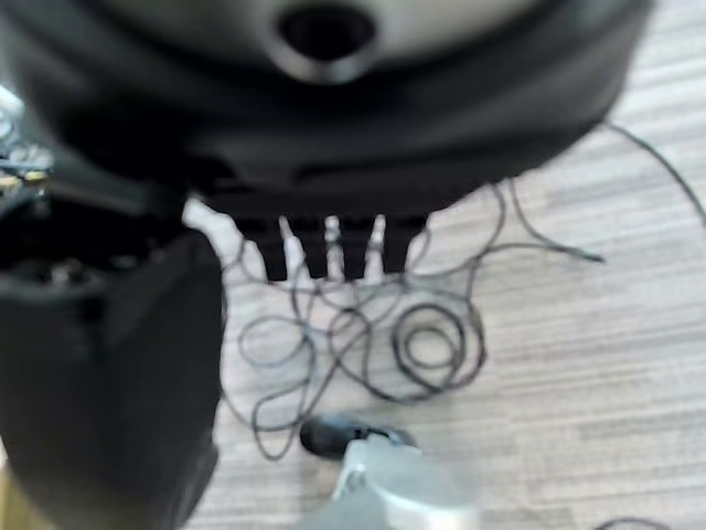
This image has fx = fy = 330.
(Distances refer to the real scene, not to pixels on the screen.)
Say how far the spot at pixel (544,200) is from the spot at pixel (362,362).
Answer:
41.2 cm
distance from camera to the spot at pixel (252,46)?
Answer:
4.4 cm
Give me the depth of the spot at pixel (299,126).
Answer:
4.9 cm
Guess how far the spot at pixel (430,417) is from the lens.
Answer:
50.4 cm
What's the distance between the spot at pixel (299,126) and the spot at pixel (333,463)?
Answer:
56.8 cm
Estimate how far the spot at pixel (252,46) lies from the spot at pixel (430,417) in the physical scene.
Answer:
53.9 cm
